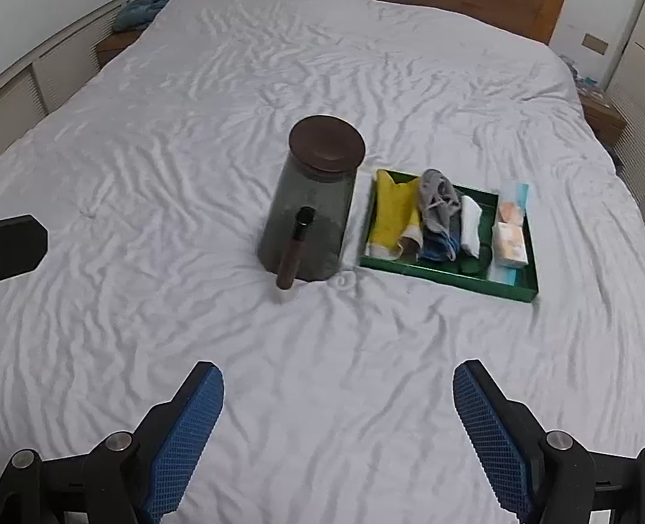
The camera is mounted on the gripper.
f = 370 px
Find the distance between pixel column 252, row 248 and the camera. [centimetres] 56.8
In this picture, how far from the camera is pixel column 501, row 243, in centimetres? 55.9
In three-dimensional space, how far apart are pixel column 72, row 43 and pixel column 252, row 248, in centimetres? 167.8
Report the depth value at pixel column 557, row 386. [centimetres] 44.2
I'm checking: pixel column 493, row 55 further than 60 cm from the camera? yes
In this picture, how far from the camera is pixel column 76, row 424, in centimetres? 38.8
